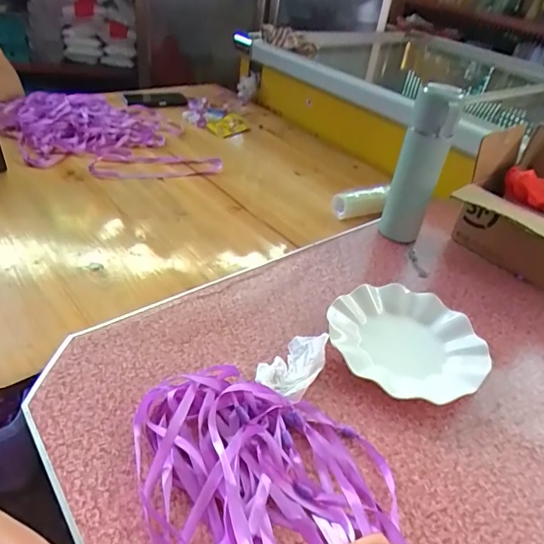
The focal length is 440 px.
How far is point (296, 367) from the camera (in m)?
0.485
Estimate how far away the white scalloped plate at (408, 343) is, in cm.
54.7
